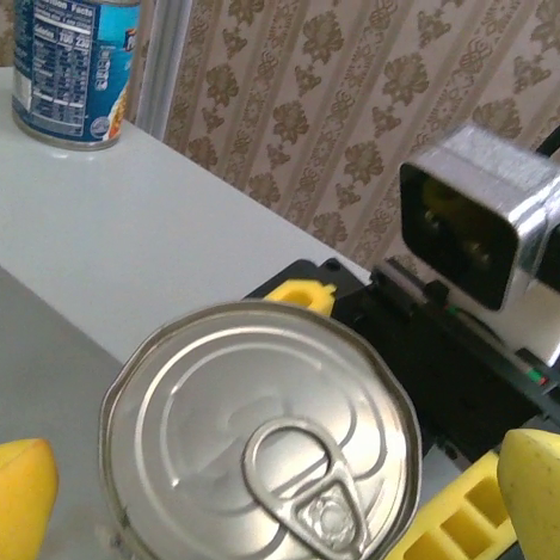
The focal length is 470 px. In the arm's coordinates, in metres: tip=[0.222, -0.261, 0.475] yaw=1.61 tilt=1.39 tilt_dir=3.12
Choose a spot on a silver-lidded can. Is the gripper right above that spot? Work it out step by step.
Silver-lidded can: pixel (259, 438)
Going straight down, the gripper lands at: (261, 484)
Offset right in the picture ≈ -0.001 m
Offset up in the picture ≈ 0.010 m
Picture right, in the arm's axes = (cos(yaw), sin(yaw)) = (cos(1.61), sin(1.61)) = (-0.039, 0.999)
Picture up, in the arm's axes = (-sin(yaw), cos(yaw)) = (-0.999, -0.039)
Move = offset right × picture right + offset up × picture up = -0.001 × (-0.039, 0.999) + 0.010 × (-0.999, -0.039) = (-0.010, -0.001) m
Goal = tip + move = (0.222, -0.261) + (-0.010, -0.001) = (0.212, -0.262) m
Distance to move = √((-0.010)² + (-0.001)²) = 0.010 m
Lined up (within 0.02 m)? 0.010 < 0.02, so yes
